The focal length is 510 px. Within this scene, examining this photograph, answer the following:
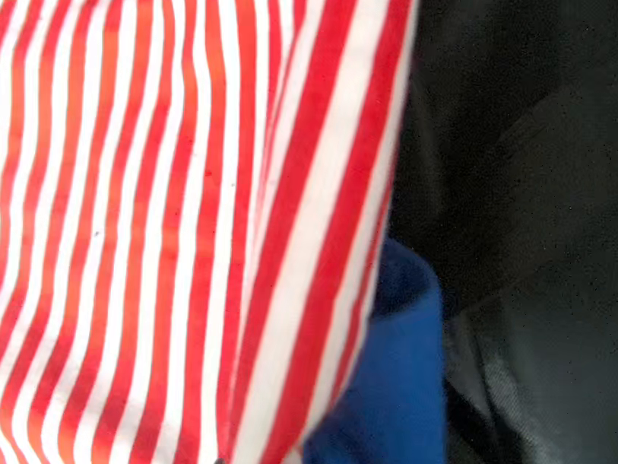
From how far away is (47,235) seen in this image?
12.1 cm

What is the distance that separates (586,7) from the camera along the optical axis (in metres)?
0.109

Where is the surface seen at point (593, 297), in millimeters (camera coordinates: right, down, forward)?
(57, 12, 114)

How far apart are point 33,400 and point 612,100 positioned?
0.455 feet

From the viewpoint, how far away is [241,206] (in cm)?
10.8

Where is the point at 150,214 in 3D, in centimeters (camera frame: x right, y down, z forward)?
(-3.7, -0.4, 11.4)

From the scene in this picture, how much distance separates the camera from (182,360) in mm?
112

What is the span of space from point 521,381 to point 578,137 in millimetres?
50

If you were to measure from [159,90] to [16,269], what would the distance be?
0.057 meters

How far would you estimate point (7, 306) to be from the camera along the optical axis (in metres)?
0.123

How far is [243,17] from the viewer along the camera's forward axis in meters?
0.103

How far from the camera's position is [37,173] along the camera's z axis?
0.400ft

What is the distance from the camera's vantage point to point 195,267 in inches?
4.37

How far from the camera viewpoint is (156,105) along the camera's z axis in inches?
4.51

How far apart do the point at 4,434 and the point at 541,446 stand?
0.124 meters

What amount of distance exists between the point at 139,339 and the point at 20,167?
0.053 metres

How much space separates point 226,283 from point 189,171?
2.5 cm

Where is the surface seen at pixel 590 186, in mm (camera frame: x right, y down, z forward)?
(54, -9, 109)
